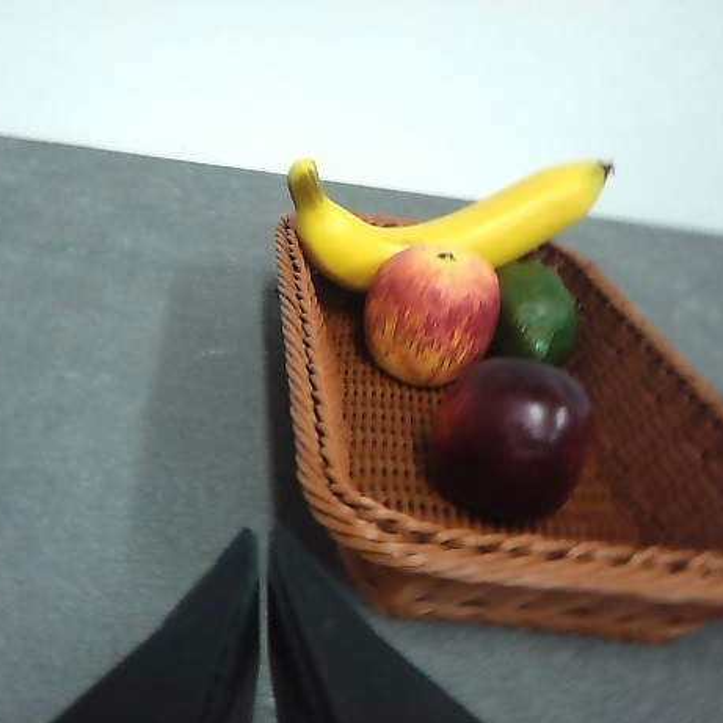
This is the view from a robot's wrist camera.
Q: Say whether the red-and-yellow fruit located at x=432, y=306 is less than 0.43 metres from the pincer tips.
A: yes
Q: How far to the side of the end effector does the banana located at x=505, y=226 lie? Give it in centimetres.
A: About 13.9 centimetres to the right, I think.
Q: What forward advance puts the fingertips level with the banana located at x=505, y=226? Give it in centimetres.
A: Something like 31.4 centimetres.
